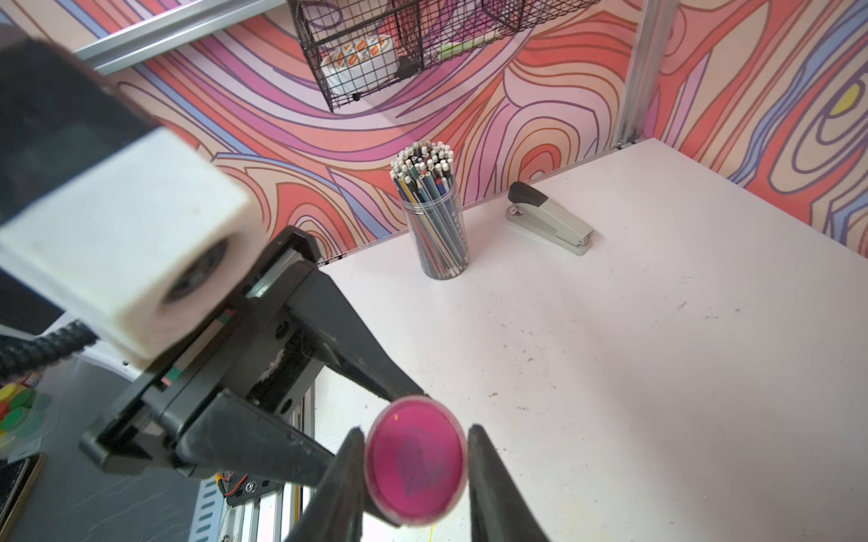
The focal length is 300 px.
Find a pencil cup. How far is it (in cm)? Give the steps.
Position in the image: (435, 221)
Opposite edges: (415, 241), (464, 227)
Apparent size = √((464 − 415)² + (241 − 227)²) = 51 px
True size ≈ 7.6 cm
Distance = focal length × true size / apparent size = 300 × 7.6 / 51 = 44.7 cm
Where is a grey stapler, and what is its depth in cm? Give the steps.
Position in the image: (531, 211)
Opposite edges: (508, 197), (590, 240)
Apparent size = √((590 − 508)² + (240 − 197)²) = 93 px
True size ≈ 14.4 cm
Distance = focal length × true size / apparent size = 300 × 14.4 / 93 = 46.5 cm
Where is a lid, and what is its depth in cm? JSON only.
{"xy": [417, 443], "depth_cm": 9.4}
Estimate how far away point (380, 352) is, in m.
0.13
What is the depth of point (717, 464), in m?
0.28
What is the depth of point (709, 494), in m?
0.27
